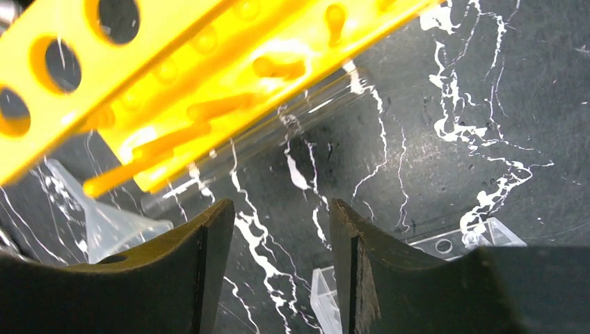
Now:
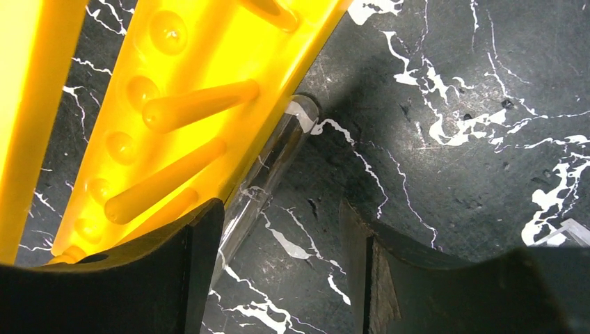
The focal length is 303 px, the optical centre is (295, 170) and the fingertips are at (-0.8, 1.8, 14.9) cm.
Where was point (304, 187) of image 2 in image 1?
[330, 131]
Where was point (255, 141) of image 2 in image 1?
[311, 79]
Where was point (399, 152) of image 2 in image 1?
[409, 130]
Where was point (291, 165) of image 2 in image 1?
[329, 113]
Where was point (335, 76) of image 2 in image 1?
[391, 57]
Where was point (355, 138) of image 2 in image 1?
[384, 109]
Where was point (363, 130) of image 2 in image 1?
[392, 105]
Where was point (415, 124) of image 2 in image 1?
[428, 114]
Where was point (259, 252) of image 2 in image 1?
[268, 171]
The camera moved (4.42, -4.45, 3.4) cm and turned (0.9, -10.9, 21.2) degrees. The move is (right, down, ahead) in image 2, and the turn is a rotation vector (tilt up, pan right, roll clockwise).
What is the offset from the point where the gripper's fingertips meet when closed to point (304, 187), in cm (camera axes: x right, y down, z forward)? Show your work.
In image 1: (330, 131)
Lens distortion: small
Without the rotation = (330, 131) rotated by (-0.9, 10.9, -21.2) degrees = (372, 113)
Disparity in y = 113 - 187 = -74 px
Pixels from centre = 113 - 170 = -57 px
Depth = (focal length * move down - pixels from centre * move ahead) / disparity = (303 * (-4.45) - (-57) * 3.4) / (-74) = (-1348.35 - (-193.8)) / (-74) = -1154.55 / (-74) = 15.6 cm
Right of the camera = (x - centre x) * depth / focal length = (304 - 295) * 15.6 / 303 = 0.5 cm
Down from the camera = (y - centre y) * depth / focal length = (187 - 170) * 15.6 / 303 = 0.9 cm
Offset = (right, down, depth) - fingertips = (0.5, 0.9, 15.6) - (-0.8, 1.8, 14.9) = (1.3, -0.9, 0.7) cm
Between the fingers? maybe
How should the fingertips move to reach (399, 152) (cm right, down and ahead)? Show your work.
In image 1: (409, 130)
Lens distortion: small
Without the rotation = (409, 130) rotated by (-0.9, 10.9, -21.2) degrees = (455, 78)
Disparity in y = 78 - 152 = -74 px
Pixels from centre = 78 - 170 = -92 px
Depth = (focal length * move down - pixels from centre * move ahead) / disparity = (303 * (-4.45) - (-92) * 3.4) / (-74) = (-1348.35 - (-312.8)) / (-74) = -1035.55 / (-74) = 14.0 cm
Right of the camera = (x - centre x) * depth / focal length = (399 - 295) * 14.0 / 303 = 4.8 cm
Down from the camera = (y - centre y) * depth / focal length = (152 - 170) * 14.0 / 303 = -0.8 cm
Offset = (right, down, depth) - fingertips = (4.8, -0.8, 14.0) - (-0.8, 1.8, 14.9) = (5.6, -2.6, -0.9) cm
Between the fingers? no
